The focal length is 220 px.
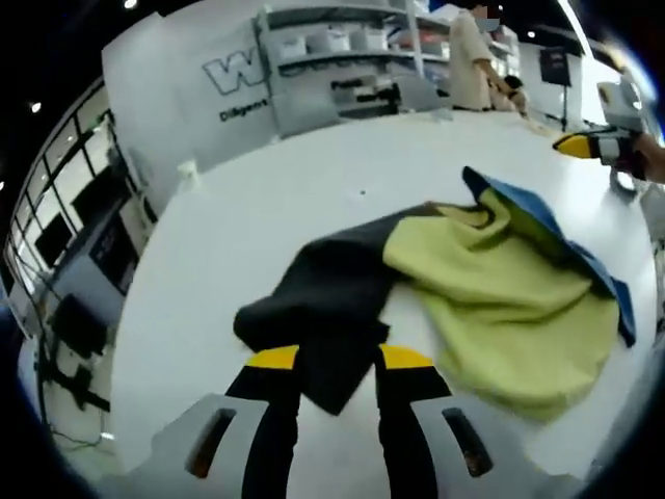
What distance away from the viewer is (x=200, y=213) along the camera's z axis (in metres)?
0.44

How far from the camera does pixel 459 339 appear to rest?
14.4 centimetres

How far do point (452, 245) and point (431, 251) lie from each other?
0.03m

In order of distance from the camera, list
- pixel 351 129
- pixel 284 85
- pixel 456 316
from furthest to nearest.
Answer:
pixel 284 85 > pixel 351 129 > pixel 456 316

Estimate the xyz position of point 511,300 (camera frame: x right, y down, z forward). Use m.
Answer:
(0.160, 0.047, 0.153)

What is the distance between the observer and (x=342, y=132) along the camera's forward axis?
2.351ft

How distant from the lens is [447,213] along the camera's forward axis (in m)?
0.28

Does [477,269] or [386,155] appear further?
[386,155]

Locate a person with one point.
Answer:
(473, 56)

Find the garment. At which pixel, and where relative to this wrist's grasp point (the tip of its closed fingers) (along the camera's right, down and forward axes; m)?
(456, 280), offset (0.112, -0.023, 0.057)

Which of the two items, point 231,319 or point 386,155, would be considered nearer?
point 231,319

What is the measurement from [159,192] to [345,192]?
97.17 inches

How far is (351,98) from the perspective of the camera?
2062 mm

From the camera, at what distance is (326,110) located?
1.52m

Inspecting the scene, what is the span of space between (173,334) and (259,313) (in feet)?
0.51

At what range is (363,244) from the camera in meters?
0.22

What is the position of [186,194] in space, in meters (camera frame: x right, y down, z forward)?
(-0.487, -0.178, 0.576)

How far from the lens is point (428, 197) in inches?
12.92

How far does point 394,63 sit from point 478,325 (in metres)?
3.14

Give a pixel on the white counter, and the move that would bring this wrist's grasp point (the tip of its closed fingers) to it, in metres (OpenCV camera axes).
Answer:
(239, 218), offset (-0.177, -0.108, 0.250)
